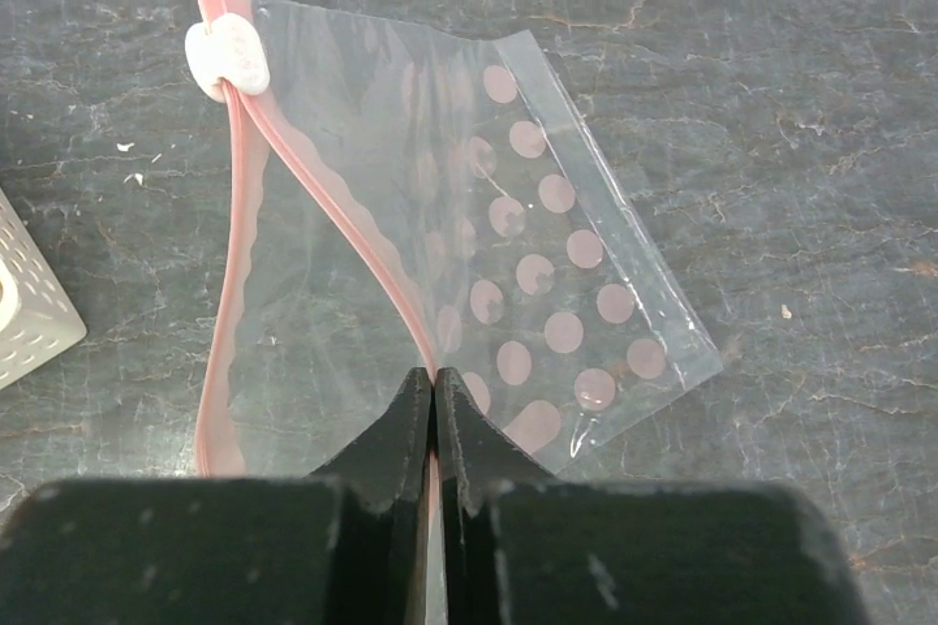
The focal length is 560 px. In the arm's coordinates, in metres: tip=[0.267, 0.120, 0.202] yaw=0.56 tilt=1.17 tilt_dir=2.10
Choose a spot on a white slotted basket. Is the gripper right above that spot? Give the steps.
White slotted basket: at (14, 328)
Where the gripper would land: (413, 431)
Gap right in the image: about -0.195 m
Gap up in the image: about 0.042 m
Image right, in the arm's axes = (cos(yaw), sin(yaw)) = (cos(0.56), sin(0.56)) = (0.847, 0.531)
Image up, in the arm's axes = (-sin(yaw), cos(yaw)) = (-0.531, 0.847)
Move = gap right * image right + gap up * image up = -0.195 * (0.847, 0.531) + 0.042 * (-0.531, 0.847) = (-0.187, -0.068) m
Goal = tip + move = (0.267, 0.120) + (-0.187, -0.068) = (0.080, 0.052) m
Length of the move = sqrt((-0.187)^2 + (-0.068)^2) = 0.199 m
Lined up (within 0.02 m)? 0.199 >= 0.02, so no
